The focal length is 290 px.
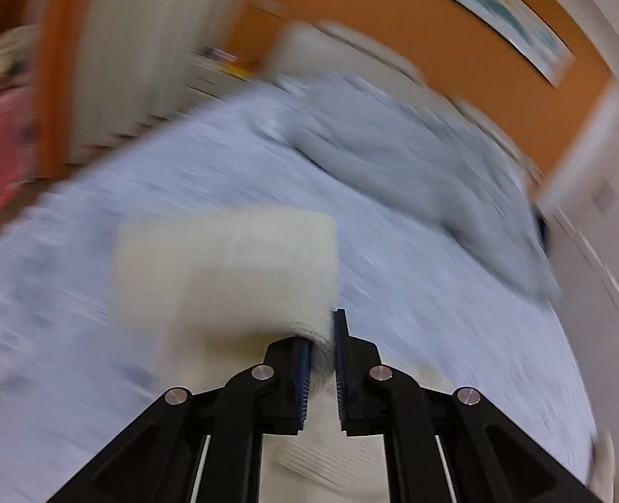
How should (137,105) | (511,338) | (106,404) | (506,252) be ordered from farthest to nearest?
(137,105)
(506,252)
(511,338)
(106,404)

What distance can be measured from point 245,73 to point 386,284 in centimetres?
142.0

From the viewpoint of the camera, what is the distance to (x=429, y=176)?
3.007 feet

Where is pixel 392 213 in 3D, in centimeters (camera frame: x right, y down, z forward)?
(24.1, -11.1, 80.4)

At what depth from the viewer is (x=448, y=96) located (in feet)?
4.676

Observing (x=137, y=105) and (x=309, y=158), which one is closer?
(x=309, y=158)

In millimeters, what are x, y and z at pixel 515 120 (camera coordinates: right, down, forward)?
(1363, -869, 1381)

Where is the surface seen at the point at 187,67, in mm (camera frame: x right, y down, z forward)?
(-724, -1056, 1292)

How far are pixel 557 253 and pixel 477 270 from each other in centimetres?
164.9

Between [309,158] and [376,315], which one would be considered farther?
[309,158]

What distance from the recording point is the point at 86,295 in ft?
0.886

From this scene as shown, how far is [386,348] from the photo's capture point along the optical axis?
0.432 m

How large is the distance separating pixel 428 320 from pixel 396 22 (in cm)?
167.2

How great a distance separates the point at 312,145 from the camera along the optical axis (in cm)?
79.5

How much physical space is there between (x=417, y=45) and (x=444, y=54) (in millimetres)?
178

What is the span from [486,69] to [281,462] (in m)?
2.020

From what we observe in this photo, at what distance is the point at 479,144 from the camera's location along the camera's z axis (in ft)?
4.124

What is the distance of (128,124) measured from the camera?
1.137m

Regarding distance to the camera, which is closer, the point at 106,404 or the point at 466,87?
the point at 106,404

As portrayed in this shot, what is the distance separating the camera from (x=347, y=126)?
87.5 cm

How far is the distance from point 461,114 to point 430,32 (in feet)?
1.804

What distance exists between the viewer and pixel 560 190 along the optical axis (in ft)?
5.207

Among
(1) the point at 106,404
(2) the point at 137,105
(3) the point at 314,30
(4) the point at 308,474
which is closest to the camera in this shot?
(1) the point at 106,404
